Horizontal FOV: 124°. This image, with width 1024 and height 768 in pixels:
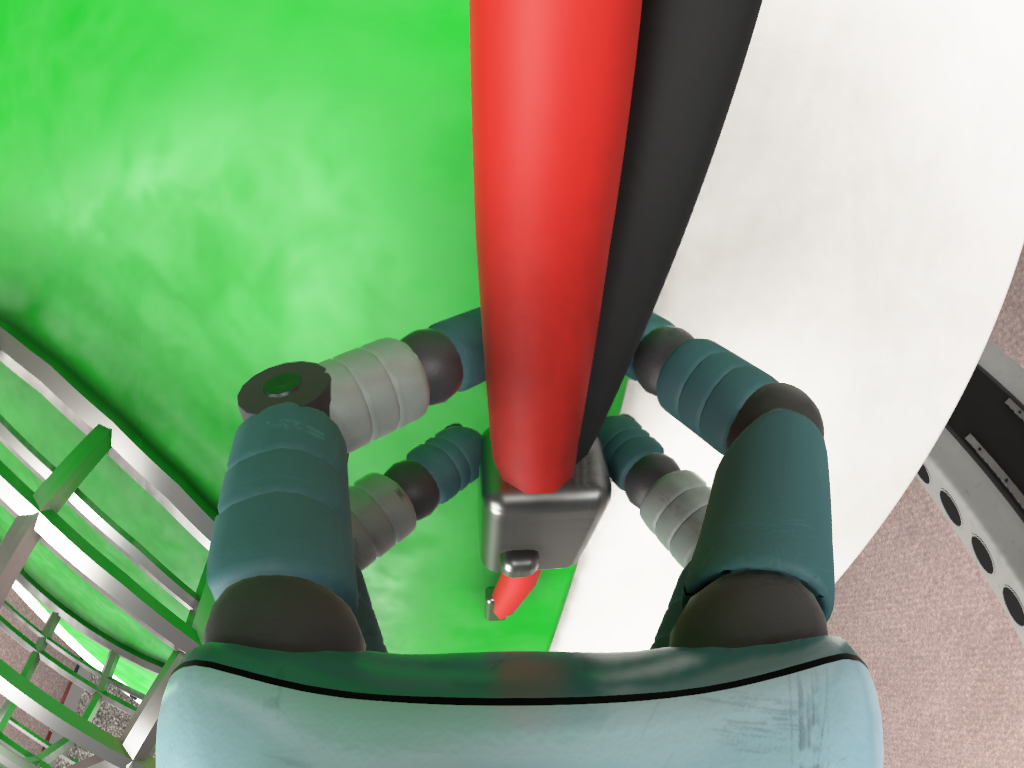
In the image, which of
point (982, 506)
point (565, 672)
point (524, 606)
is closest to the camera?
point (565, 672)

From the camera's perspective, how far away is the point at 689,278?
0.168 m

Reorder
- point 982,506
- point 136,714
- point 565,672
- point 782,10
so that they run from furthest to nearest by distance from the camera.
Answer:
point 982,506, point 136,714, point 782,10, point 565,672

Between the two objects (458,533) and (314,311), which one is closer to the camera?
(314,311)

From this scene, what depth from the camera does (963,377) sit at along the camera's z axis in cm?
19.1

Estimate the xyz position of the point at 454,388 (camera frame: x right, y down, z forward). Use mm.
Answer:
(-12, 1, 96)

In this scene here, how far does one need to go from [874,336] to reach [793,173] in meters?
0.095

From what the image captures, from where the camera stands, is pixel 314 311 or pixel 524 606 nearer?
pixel 314 311

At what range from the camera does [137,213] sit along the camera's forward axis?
0.138m

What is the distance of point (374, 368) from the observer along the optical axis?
0.083 metres

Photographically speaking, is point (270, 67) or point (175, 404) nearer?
point (270, 67)

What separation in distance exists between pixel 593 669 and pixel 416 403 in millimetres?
62

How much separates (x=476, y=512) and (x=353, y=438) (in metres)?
0.151

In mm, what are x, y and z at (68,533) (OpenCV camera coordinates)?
(-189, 64, 131)

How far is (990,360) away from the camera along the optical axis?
422mm

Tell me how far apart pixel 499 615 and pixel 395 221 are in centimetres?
20.5

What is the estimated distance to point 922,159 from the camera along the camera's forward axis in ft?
0.432

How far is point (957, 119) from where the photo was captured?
11.8 centimetres

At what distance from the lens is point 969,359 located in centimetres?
18.4

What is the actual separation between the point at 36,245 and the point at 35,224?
0.036 ft

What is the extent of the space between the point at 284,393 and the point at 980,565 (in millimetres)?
728

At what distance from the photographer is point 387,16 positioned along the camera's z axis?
11.0 centimetres

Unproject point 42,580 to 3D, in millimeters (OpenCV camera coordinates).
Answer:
(-578, 242, 338)
